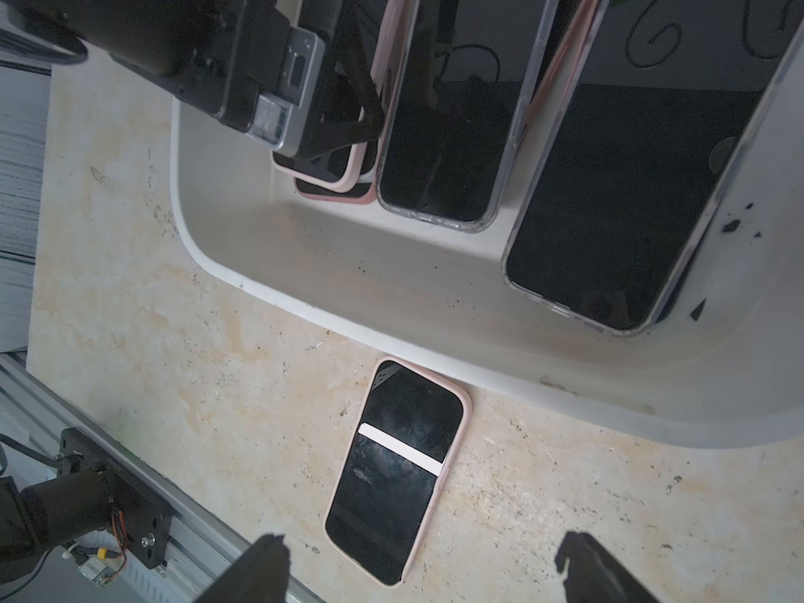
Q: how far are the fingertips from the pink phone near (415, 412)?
Around 149 millimetres to the pink phone near (415, 412).
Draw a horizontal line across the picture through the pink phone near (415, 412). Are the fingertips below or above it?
The fingertips appear below the pink phone near (415, 412) in the picture.
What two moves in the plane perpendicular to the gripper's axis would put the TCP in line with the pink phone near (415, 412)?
It's 9 millimetres to the left and 67 millimetres down.
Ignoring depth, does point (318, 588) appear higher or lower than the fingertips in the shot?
Point (318, 588) is lower in the shot.
